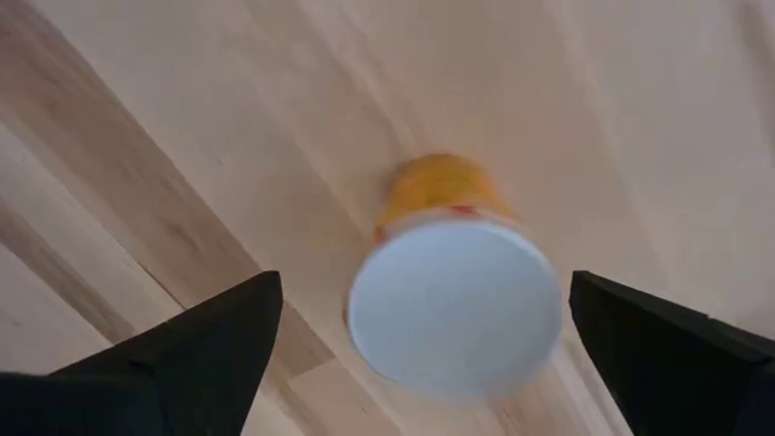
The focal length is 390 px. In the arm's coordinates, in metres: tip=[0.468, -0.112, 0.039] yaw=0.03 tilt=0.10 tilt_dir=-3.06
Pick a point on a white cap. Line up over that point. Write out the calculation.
White cap: pixel (455, 313)
Spot straight below the gripper: (430, 286)
Gap right in the image ≈ 0.005 m
Gap up in the image ≈ 0.006 m, after correcting for the viewing angle (in raw pixels, the point is below the landing spot)
Image right, in the arm's axes = (cos(yaw), sin(yaw)) = (cos(0.03), sin(0.03)) = (1.000, 0.030)
Image up, in the arm's axes = (-sin(yaw), cos(yaw)) = (-0.030, 1.000)
Move = gap right * image right + gap up * image up = 0.005 * (1.000, 0.030) + 0.006 * (-0.030, 1.000) = (0.005, 0.006) m
Goal = tip + move = (0.468, -0.112) + (0.005, 0.006) = (0.473, -0.106) m
Length of the move = sqrt(0.005^2 + 0.006^2) = 0.008 m
Lined up to begin with (within 0.02 m)? 0.008 < 0.02, so yes
